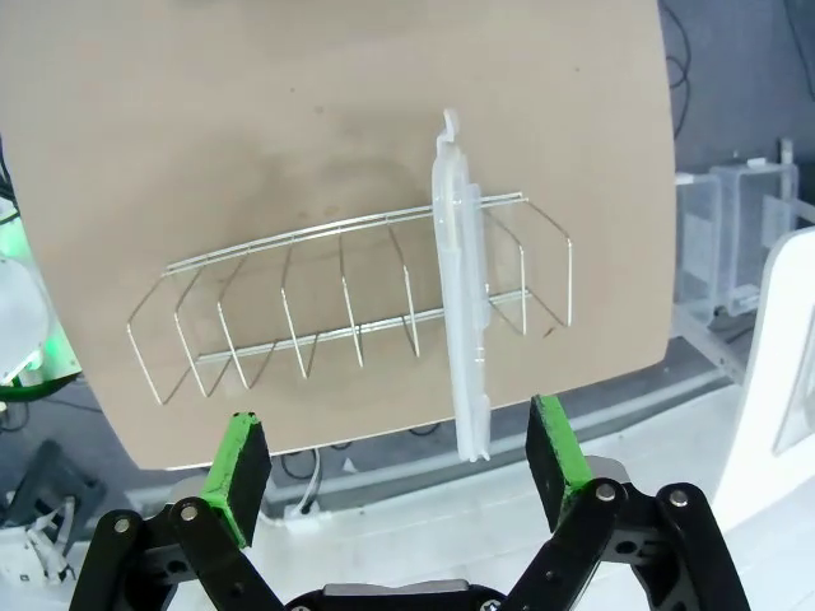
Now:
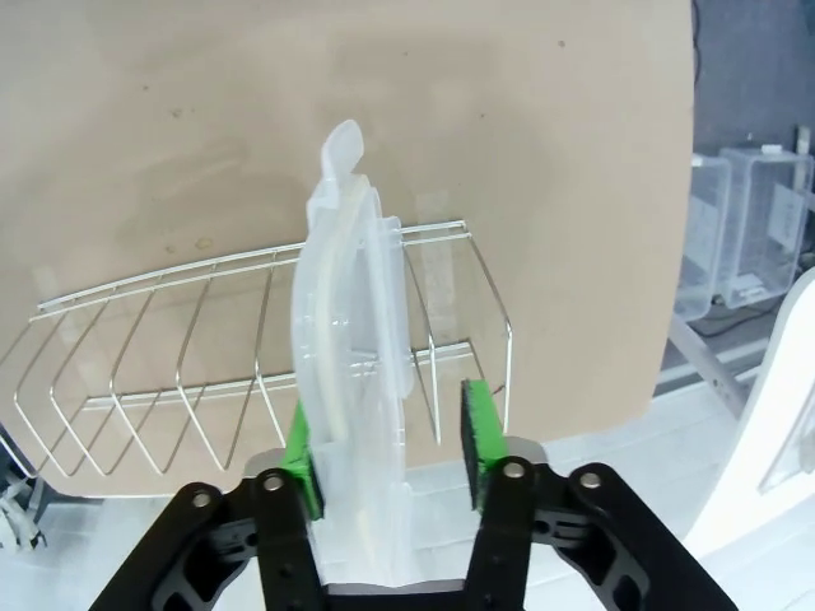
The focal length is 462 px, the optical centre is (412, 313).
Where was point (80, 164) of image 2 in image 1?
[228, 147]
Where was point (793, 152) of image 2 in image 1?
[778, 163]
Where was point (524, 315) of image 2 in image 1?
[565, 263]
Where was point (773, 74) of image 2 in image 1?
[753, 92]
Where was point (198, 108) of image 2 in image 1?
[333, 109]
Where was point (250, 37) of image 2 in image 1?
[372, 62]
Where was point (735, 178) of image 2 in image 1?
[725, 193]
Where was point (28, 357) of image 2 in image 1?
[145, 318]
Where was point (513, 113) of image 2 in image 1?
[550, 117]
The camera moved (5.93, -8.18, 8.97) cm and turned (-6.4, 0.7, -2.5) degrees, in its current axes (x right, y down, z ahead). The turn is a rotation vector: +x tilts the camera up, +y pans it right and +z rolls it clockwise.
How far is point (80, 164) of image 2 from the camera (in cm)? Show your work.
In image 1: (228, 147)
Lens distortion: too large to triangulate
Depth ~ 21.8 cm
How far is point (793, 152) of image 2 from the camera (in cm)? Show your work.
In image 1: (778, 163)
Lens distortion: too large to triangulate
Depth ~ 116.1 cm
